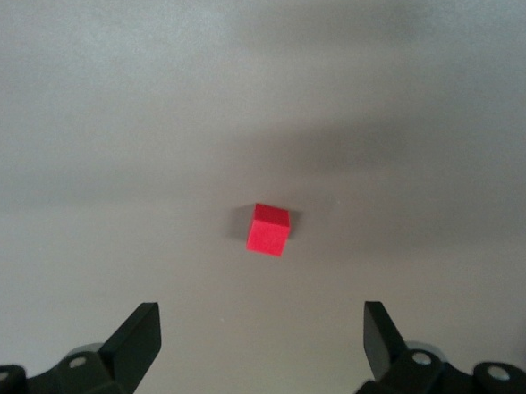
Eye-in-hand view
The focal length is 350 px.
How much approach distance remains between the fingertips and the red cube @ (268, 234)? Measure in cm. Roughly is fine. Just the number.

17

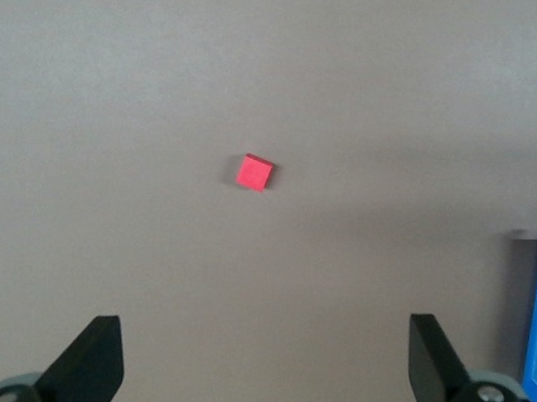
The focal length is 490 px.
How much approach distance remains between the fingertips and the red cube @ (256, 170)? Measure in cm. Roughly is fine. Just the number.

44

